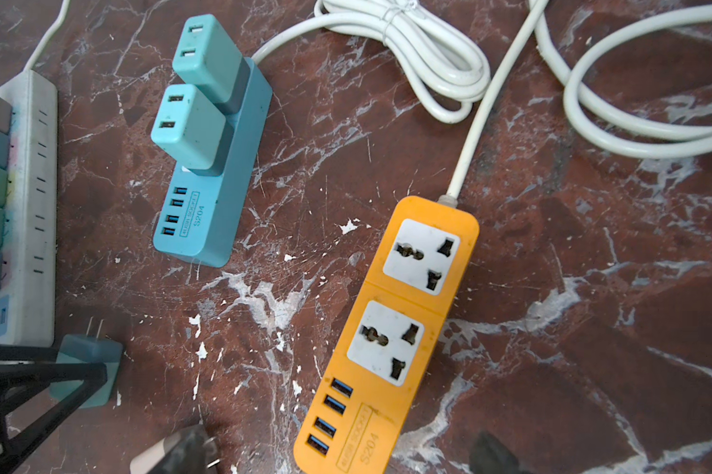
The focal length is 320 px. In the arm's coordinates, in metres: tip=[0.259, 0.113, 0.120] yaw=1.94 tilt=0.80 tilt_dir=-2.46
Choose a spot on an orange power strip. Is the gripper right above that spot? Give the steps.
Orange power strip: at (388, 352)
Going straight down, the gripper lands at: (384, 412)
Gap right in the image ≈ 0.003 m
Gap up in the image ≈ 0.029 m
Image right, in the arm's axes = (cos(yaw), sin(yaw)) = (cos(1.94), sin(1.94)) = (-0.361, 0.933)
Image up, in the arm's axes = (-sin(yaw), cos(yaw)) = (-0.933, -0.361)
Move = gap right × image right + gap up × image up = 0.003 × (-0.361, 0.933) + 0.029 × (-0.933, -0.361) = (-0.028, -0.008) m
New position = tip + move = (0.259, 0.113) + (-0.028, -0.008) = (0.231, 0.105) m
Length of the move = √((-0.028)² + (-0.008)²) = 0.029 m
Lined up (within 0.02 m)? 0.029 ≥ 0.02, so no
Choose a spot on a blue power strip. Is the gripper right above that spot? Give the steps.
Blue power strip: at (219, 183)
Going straight down, the gripper lands at: (384, 412)
Gap right in the image ≈ -0.117 m
Gap up in the image ≈ 0.143 m
Image right, in the arm's axes = (cos(yaw), sin(yaw)) = (cos(1.94), sin(1.94)) = (-0.361, 0.933)
Image up, in the arm's axes = (-sin(yaw), cos(yaw)) = (-0.933, -0.361)
Move = gap right × image right + gap up × image up = -0.117 × (-0.361, 0.933) + 0.143 × (-0.933, -0.361) = (-0.091, -0.161) m
New position = tip + move = (0.259, 0.113) + (-0.091, -0.161) = (0.168, -0.048) m
Length of the move = √((-0.091)² + (-0.161)²) = 0.185 m
Lined up (within 0.02 m)? 0.185 ≥ 0.02, so no
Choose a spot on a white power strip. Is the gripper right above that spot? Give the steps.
White power strip: at (37, 198)
Going straight down, the gripper lands at: (384, 412)
Gap right in the image ≈ -0.342 m
Gap up in the image ≈ 0.170 m
Image right, in the arm's axes = (cos(yaw), sin(yaw)) = (cos(1.94), sin(1.94)) = (-0.361, 0.933)
Image up, in the arm's axes = (-sin(yaw), cos(yaw)) = (-0.933, -0.361)
Move = gap right × image right + gap up × image up = -0.342 × (-0.361, 0.933) + 0.170 × (-0.933, -0.361) = (-0.035, -0.380) m
New position = tip + move = (0.259, 0.113) + (-0.035, -0.380) = (0.224, -0.267) m
Length of the move = √((-0.035)² + (-0.380)²) = 0.382 m
Lined up (within 0.02 m)? 0.382 ≥ 0.02, so no
